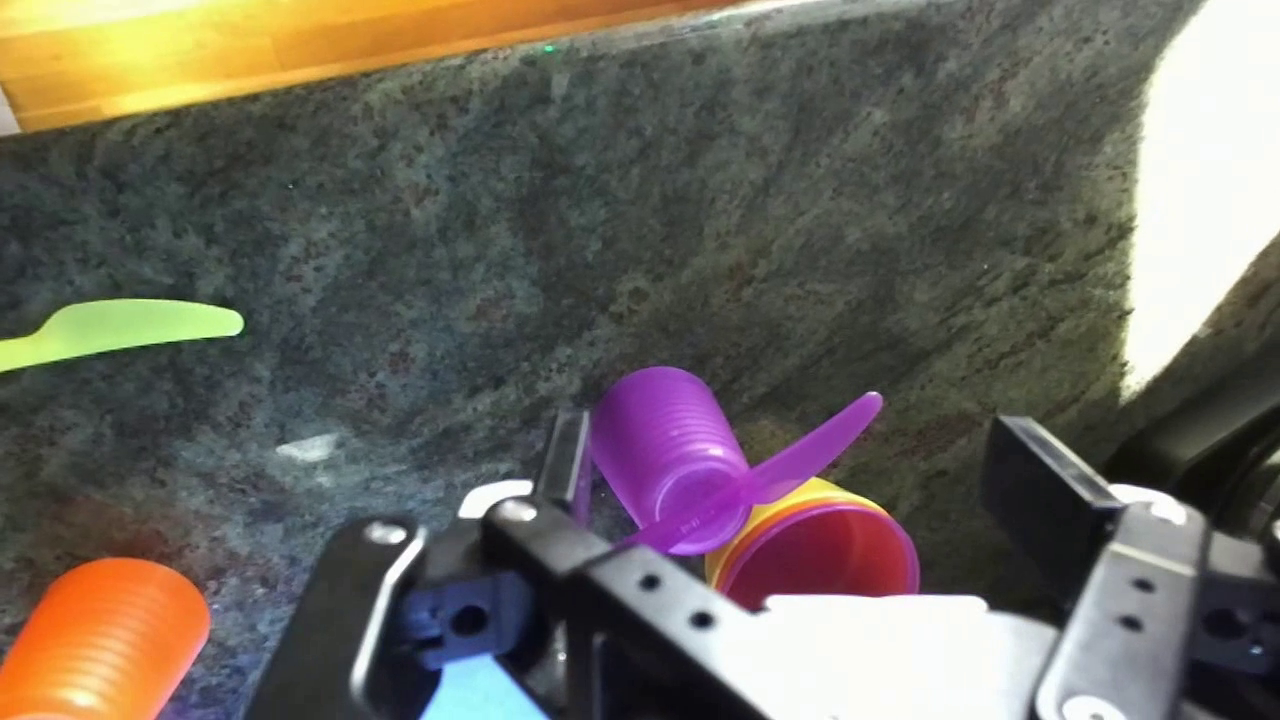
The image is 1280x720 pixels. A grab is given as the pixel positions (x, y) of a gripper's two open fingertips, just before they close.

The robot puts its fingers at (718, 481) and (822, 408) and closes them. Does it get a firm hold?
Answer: No

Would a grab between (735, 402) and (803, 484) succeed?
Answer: Yes

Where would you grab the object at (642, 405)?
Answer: [[643, 546], [724, 407]]

